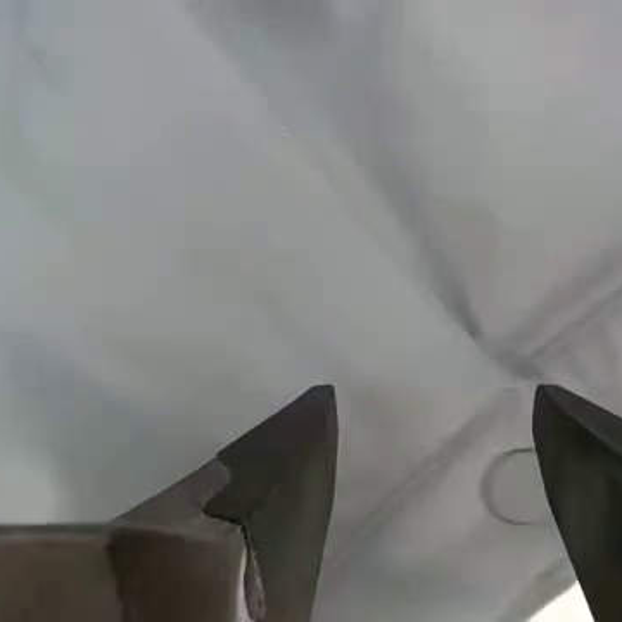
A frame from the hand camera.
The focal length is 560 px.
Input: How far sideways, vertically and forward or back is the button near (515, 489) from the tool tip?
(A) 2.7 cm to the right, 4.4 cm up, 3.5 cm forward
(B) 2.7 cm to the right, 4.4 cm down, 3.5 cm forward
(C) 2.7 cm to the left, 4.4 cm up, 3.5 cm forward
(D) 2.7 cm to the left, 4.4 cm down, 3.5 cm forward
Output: B
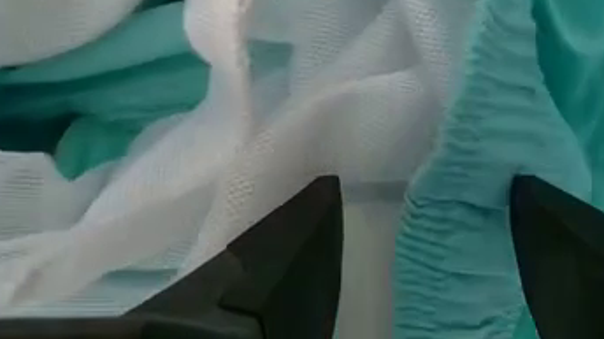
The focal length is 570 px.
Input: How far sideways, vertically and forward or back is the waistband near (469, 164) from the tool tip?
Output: 0.8 cm to the right, 1.0 cm up, 0.2 cm back
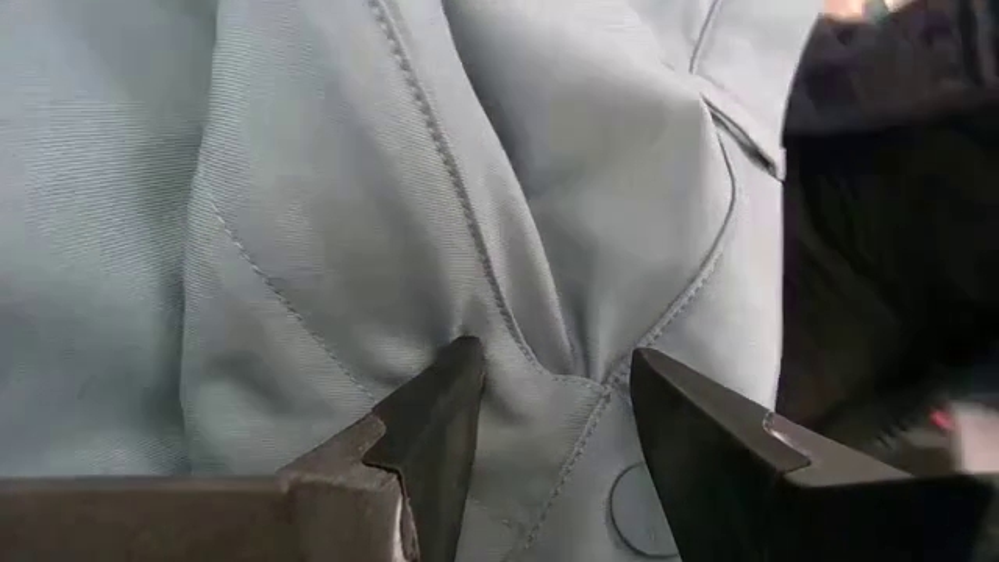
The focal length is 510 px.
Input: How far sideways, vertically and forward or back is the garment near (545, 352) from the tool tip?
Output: 0.1 cm to the left, 0.6 cm up, 0.1 cm back
